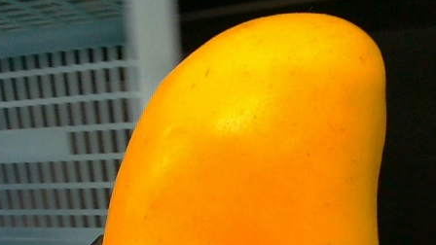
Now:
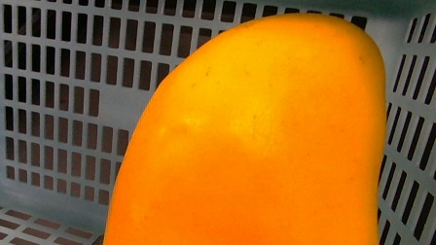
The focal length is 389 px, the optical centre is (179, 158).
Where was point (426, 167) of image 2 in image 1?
hidden
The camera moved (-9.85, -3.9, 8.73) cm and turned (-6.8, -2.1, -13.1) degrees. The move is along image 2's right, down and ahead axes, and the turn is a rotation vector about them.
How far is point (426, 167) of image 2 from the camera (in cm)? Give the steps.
Same point in image 1: hidden, so can't triangulate
Depth by eye ≈ 18.3 cm
